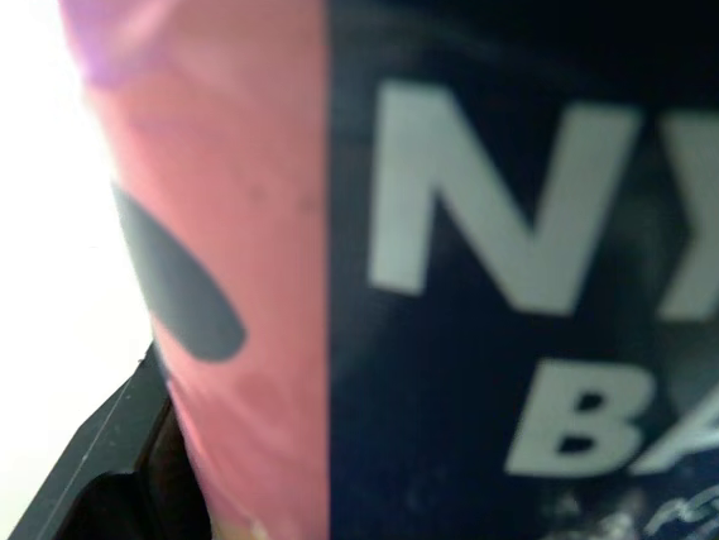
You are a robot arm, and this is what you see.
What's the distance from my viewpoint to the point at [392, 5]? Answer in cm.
3.2 cm
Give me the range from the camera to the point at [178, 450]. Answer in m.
0.063 m
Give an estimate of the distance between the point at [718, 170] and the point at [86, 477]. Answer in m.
0.067 m
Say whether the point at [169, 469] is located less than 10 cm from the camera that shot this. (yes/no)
Yes
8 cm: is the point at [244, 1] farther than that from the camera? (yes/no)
No
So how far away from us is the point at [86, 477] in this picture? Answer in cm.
5.6 cm
